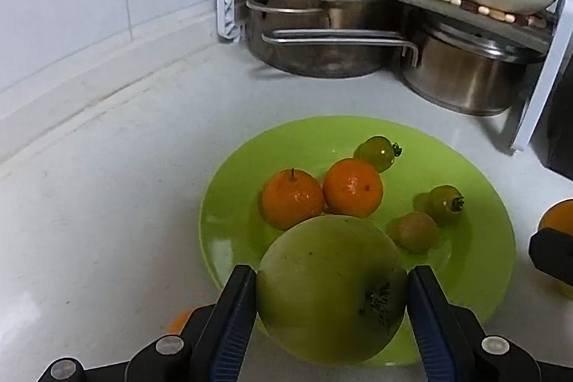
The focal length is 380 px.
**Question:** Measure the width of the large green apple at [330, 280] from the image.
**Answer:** 4.3cm

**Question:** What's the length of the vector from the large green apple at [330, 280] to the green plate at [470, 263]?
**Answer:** 17.3cm

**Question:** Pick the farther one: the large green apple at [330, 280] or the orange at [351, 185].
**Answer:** The orange

